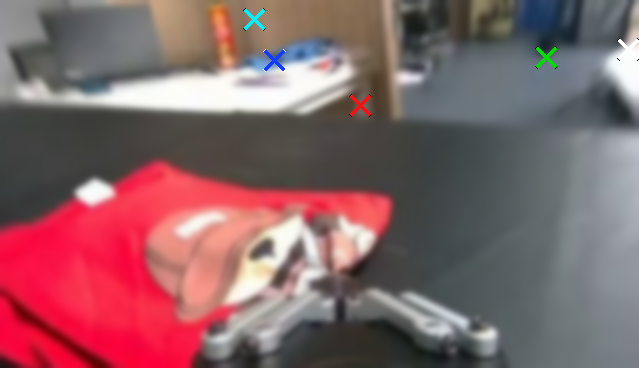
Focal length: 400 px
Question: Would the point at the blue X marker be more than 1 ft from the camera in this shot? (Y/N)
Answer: Y

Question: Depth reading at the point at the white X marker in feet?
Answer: 8.1 ft

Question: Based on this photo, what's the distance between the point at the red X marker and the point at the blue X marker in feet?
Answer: 1.0 ft

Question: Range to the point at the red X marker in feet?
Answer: 4.0 ft

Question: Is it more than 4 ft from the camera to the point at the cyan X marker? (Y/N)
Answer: Y

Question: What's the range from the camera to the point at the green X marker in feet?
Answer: 14.9 ft

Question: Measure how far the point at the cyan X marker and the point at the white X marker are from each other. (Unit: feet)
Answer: 7.9 ft

